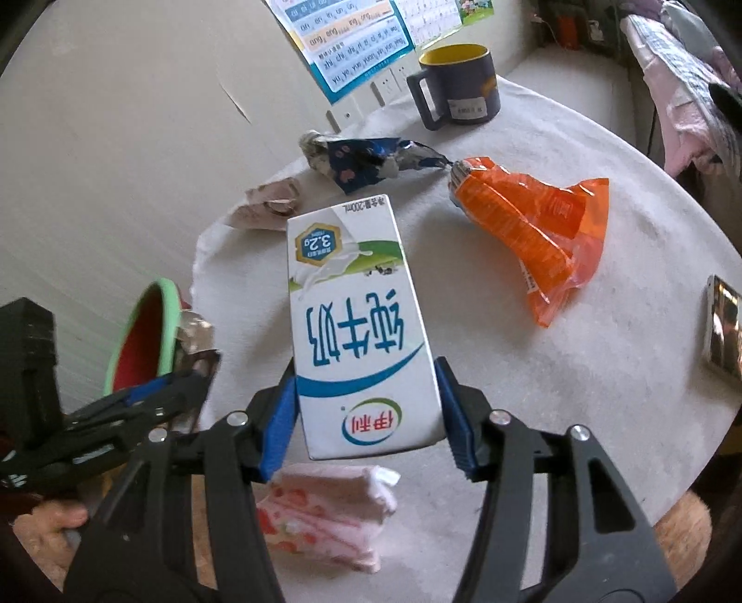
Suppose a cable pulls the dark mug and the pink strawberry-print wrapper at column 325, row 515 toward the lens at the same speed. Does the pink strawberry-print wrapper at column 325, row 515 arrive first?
yes
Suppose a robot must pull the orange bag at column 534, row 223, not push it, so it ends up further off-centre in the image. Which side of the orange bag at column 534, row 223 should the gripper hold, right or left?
right
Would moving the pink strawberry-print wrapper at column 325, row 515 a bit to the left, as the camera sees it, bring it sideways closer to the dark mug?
no
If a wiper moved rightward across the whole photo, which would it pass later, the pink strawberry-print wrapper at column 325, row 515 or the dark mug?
the dark mug
